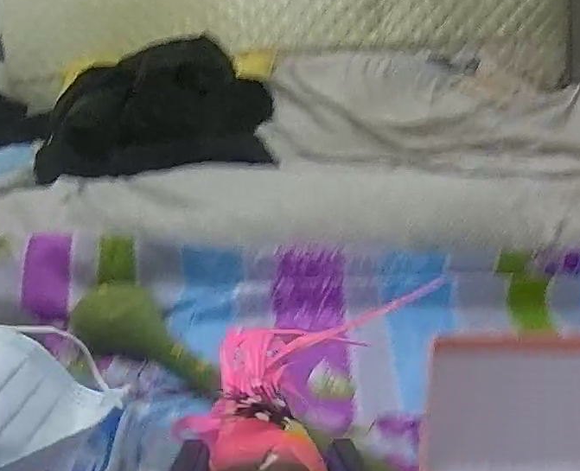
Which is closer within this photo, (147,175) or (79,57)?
(147,175)

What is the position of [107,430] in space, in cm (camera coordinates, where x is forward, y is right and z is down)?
(43.0, -13.0, 13.8)

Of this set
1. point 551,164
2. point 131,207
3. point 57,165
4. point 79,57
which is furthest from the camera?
point 79,57

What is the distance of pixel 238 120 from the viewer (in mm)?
1164

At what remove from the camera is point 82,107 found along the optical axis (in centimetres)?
115.6

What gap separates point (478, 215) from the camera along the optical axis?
760mm

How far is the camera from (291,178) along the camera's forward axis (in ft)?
2.822

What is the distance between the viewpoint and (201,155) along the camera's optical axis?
1.076 m

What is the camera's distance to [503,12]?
1.889 meters

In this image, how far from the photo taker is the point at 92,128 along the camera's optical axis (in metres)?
1.120

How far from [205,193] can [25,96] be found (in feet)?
4.631

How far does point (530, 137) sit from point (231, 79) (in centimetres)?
57.2

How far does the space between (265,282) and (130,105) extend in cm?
57.6

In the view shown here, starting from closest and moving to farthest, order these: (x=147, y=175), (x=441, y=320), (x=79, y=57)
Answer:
1. (x=441, y=320)
2. (x=147, y=175)
3. (x=79, y=57)

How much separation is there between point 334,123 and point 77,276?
566mm

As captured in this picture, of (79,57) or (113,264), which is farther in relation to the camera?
(79,57)

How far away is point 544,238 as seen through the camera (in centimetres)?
73.9

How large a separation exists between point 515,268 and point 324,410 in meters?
0.314

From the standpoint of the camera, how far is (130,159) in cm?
108.9

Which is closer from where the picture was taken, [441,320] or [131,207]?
[441,320]

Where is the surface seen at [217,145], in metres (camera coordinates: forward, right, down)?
(1.089, -0.123, -0.155)

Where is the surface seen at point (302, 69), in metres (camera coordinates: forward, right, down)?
(1.243, 0.027, -0.329)

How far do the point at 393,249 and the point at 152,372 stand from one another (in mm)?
309
